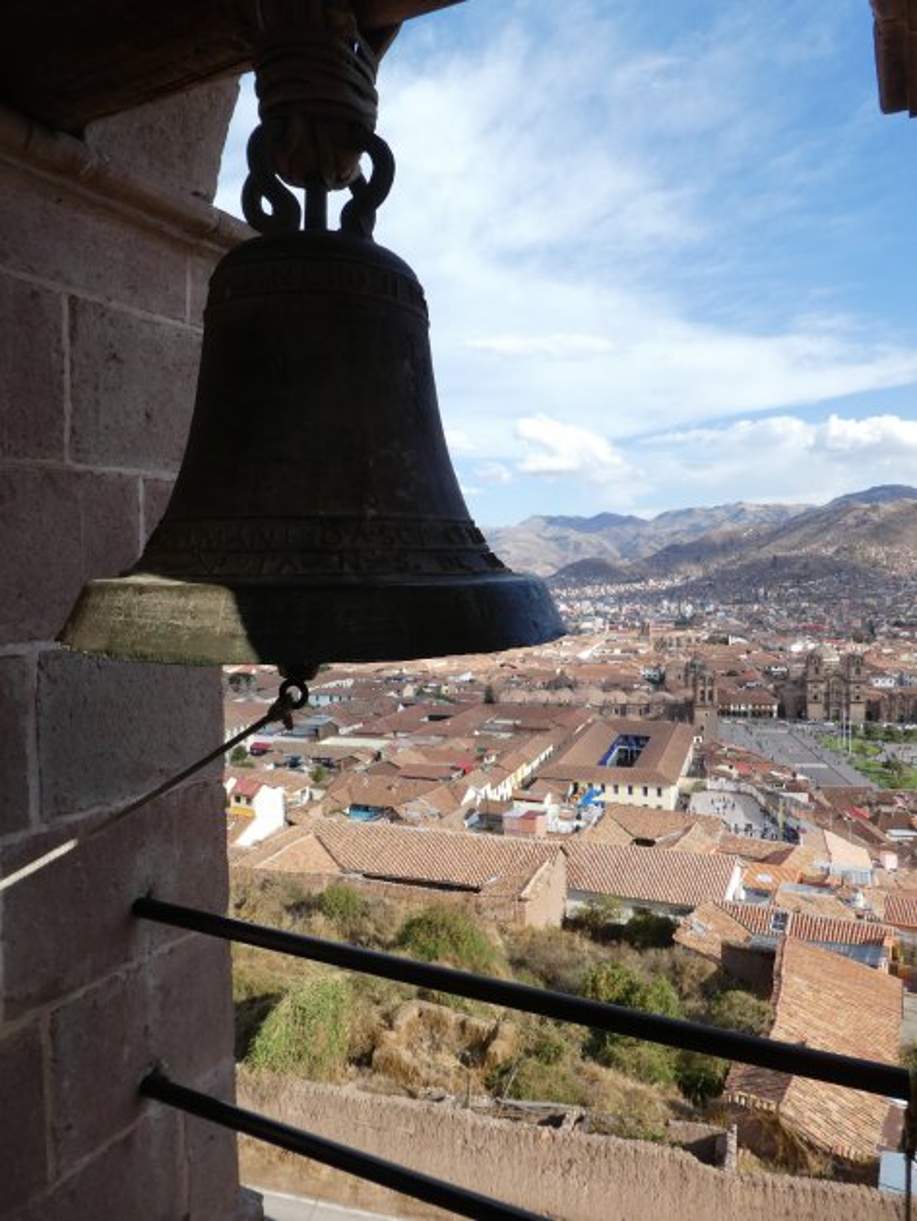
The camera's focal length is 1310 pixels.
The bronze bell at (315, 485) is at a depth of 82.2 inches.
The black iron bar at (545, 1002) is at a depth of 77.2 inches.
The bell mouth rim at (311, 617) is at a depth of 75.1 inches.
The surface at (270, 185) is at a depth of 79.5 inches.
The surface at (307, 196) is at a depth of 81.4 inches.
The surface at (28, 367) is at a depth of 93.0 inches.
